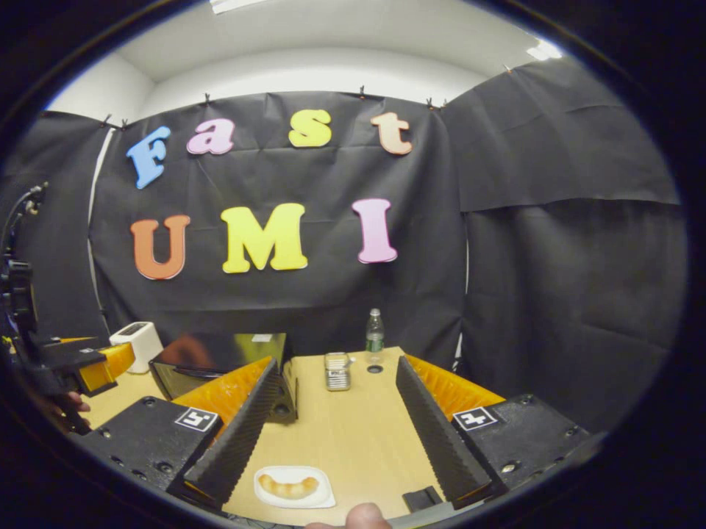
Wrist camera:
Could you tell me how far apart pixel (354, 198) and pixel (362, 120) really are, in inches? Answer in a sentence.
The Euclidean distance from pixel (354, 198) to pixel (362, 120) measures 20.1 inches.
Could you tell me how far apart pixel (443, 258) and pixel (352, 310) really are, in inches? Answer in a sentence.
The Euclidean distance from pixel (443, 258) to pixel (352, 310) measures 19.5 inches.
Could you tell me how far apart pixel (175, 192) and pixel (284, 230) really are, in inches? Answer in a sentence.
The Euclidean distance from pixel (175, 192) to pixel (284, 230) measures 21.9 inches.
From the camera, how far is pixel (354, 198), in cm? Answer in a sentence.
Pixel (354, 198) has a depth from the camera of 98.8 centimetres.
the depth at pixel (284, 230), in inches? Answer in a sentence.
Pixel (284, 230) lies at roughly 36.8 inches from the camera.
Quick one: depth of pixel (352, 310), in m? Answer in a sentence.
From where the picture was taken, pixel (352, 310) is about 0.975 metres away.
